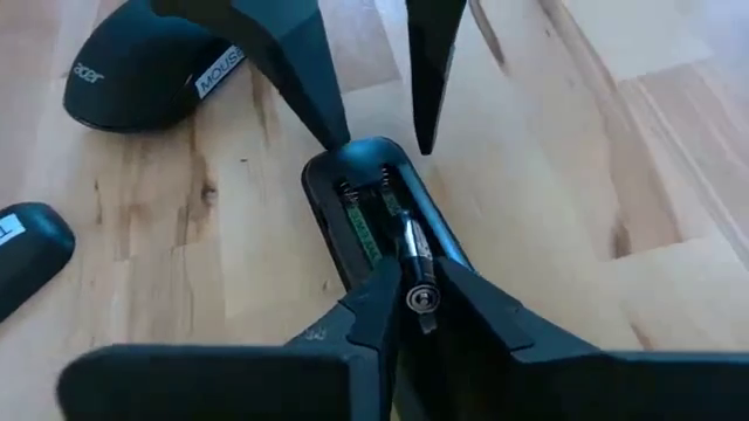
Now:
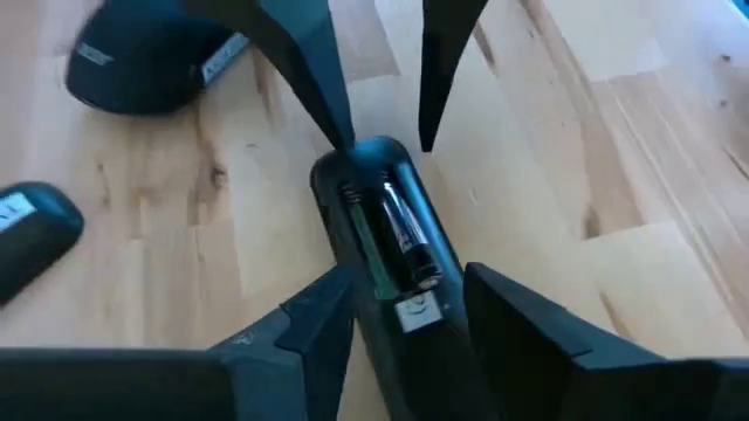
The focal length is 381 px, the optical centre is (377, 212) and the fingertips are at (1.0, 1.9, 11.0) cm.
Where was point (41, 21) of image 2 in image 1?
[52, 44]
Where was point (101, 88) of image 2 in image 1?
[94, 105]
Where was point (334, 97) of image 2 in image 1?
[322, 97]
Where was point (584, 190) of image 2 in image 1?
[610, 198]
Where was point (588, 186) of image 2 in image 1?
[614, 194]
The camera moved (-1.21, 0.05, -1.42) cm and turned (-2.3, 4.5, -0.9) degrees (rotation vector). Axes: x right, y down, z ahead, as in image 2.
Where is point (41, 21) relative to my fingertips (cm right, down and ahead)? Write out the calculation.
Match in image 1: (52, 44)
Lens distortion: small
Without the rotation = (52, 44) rotated by (2.3, -4.5, 0.9) degrees = (-8, 6)
Parallax in x = -8 - 41 = -49 px
Pixels from centre = -8 - 377 = -385 px
Depth = (focal length · move right - pixels from centre · move ahead) / parallax = (381 · (-1.21) - (-385) · (-1.42)) / (-49) = (-461.01 - 546.7) / (-49) = -1007.71 / (-49) = 20.6 cm
Right of the camera ≈ -18.4 cm
Down from the camera ≈ -10.5 cm
From the fingertips = (right, down, depth) - fingertips = (-18.4, -10.5, 20.6) - (1.0, 1.9, 11.0) = (-19.4, -12.4, 9.6) cm
Is that point where the fingertips would close? no
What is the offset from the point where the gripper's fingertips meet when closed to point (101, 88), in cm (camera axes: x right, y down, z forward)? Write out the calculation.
Match in image 1: (94, 105)
Lens distortion: small
Without the rotation = (94, 105) rotated by (2.3, -4.5, 0.9) degrees = (42, 76)
Parallax in x = 42 - 101 = -59 px
Pixels from centre = 42 - 377 = -335 px
Depth = (focal length · move right - pixels from centre · move ahead) / parallax = (381 · (-1.21) - (-335) · (-1.42)) / (-59) = (-461.01 - 475.7) / (-59) = -936.71 / (-59) = 15.9 cm
Right of the camera ≈ -11.7 cm
Down from the camera ≈ -5.3 cm
From the fingertips = (right, down, depth) - fingertips = (-11.7, -5.3, 15.9) - (1.0, 1.9, 11.0) = (-12.7, -7.2, 4.9) cm
Is that point where the fingertips would close? no
